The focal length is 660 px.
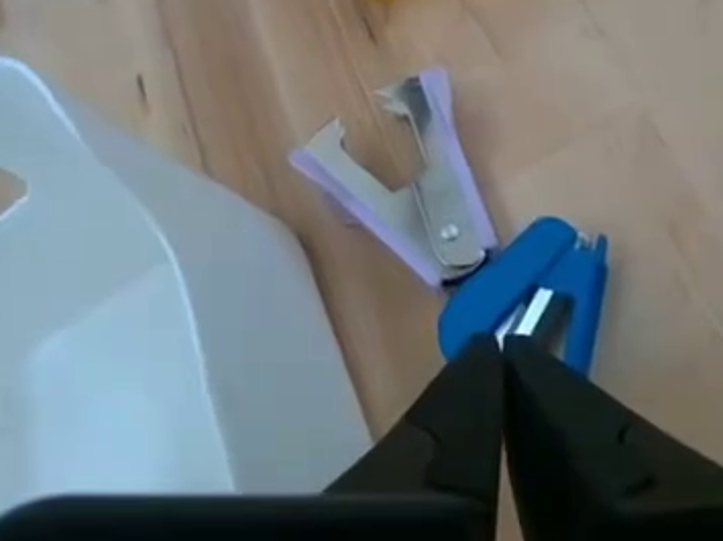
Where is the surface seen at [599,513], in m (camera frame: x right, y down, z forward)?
(0.022, 0.023, 0.060)

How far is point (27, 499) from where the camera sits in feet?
0.72

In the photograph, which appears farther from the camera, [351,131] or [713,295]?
[351,131]

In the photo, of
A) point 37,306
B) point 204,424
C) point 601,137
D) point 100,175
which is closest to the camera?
point 100,175

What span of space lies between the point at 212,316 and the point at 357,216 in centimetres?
4.7

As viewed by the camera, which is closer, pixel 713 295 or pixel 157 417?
pixel 713 295

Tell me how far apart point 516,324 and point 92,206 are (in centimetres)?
11.1

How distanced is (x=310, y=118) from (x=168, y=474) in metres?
0.11

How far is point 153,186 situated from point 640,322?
0.10 meters

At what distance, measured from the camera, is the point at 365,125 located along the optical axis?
0.604 feet

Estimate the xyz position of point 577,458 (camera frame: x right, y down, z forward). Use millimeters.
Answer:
(22, 19, 65)

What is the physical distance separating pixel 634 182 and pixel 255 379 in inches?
3.63

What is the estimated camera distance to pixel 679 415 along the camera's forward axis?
12.9 cm

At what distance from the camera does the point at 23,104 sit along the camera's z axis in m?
0.14

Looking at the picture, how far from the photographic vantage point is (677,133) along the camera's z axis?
13.9 centimetres

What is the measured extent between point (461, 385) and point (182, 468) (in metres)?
0.13

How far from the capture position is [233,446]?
0.390 ft

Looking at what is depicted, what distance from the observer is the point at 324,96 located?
19.4 cm

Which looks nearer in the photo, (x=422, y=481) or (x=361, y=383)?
(x=422, y=481)

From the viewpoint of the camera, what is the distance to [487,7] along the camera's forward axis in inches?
6.73

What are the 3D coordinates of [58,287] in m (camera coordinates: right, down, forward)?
(-0.088, 0.005, 0.205)

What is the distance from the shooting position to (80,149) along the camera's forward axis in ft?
0.40

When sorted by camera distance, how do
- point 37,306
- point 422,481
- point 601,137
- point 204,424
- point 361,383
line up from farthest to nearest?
point 37,306
point 204,424
point 361,383
point 601,137
point 422,481
